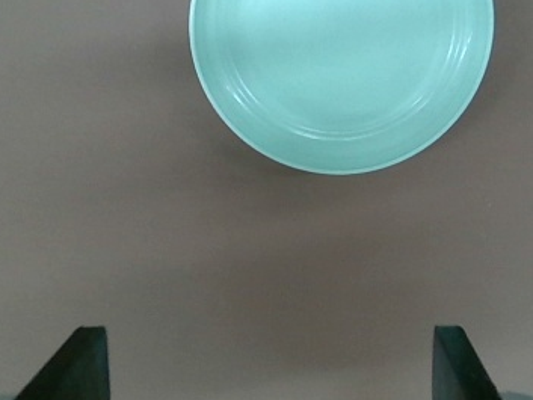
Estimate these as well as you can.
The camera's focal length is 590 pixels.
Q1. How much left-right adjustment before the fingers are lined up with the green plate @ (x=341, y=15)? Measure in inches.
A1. Right: 1.3 in.

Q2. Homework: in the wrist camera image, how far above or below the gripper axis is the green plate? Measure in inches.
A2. Up: 4.4 in.

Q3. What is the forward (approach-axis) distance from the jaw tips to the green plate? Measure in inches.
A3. 9.6 in.

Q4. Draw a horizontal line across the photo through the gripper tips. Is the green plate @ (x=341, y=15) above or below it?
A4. Above.

